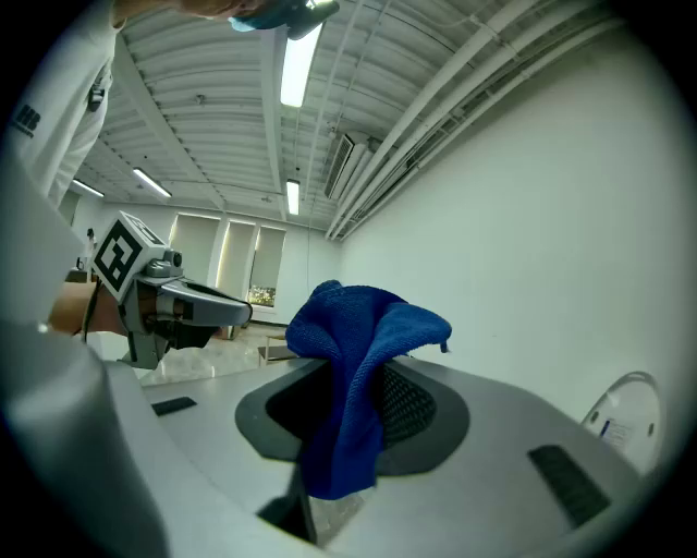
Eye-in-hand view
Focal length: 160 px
Query: Is the gap between the camera and the spot at (373, 338) smaller than 0.23 m?
Result: yep
Query: How far does the camera sit from the spot at (479, 179)? Reply in plain English.
Result: 0.89 m from the camera.
Query: Which of the spot at (331, 168) and the spot at (312, 232) is at the front, depth-wise? Reply in plain English.
Result: The spot at (331, 168), it seems.
Query: Tell me the distance between the camera and the spot at (411, 223). Reply in plain English.
Result: About 1.68 m from the camera.
